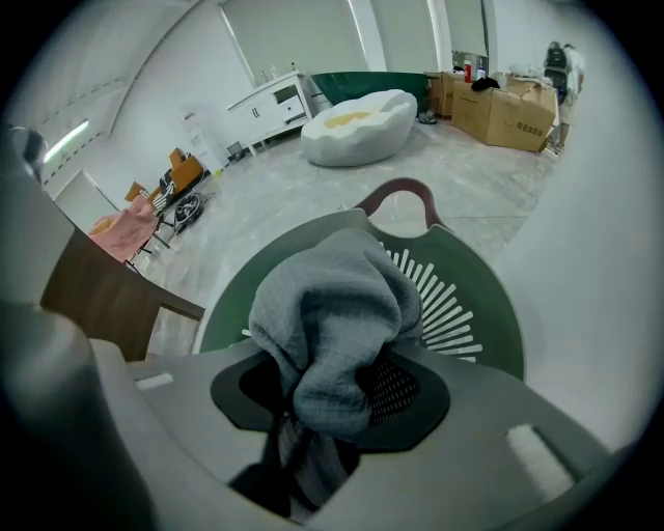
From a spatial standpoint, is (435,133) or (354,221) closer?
(354,221)

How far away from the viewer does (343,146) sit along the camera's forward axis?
757mm

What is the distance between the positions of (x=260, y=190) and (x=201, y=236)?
55.3 cm

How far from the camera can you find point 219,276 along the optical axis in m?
0.645

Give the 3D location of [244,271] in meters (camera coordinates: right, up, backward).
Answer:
(-0.105, -0.013, -0.170)

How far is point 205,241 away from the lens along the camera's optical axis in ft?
2.869

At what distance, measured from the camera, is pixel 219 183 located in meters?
1.631

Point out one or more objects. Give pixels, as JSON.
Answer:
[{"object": "crumpled grey cloth", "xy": [334, 306]}]

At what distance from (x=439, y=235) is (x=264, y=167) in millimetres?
1667

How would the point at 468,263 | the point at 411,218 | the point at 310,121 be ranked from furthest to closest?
the point at 310,121, the point at 411,218, the point at 468,263

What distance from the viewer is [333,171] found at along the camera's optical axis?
0.878 metres

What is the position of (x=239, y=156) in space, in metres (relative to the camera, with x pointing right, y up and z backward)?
(-1.521, 1.676, -2.030)

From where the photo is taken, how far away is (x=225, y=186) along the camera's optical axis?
1.429 meters

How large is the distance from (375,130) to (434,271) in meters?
0.846

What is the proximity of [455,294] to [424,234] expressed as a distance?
3.26 inches

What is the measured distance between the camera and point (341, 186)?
30.07 inches

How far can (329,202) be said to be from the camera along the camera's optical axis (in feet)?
2.326

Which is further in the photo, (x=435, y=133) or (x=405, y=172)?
(x=435, y=133)
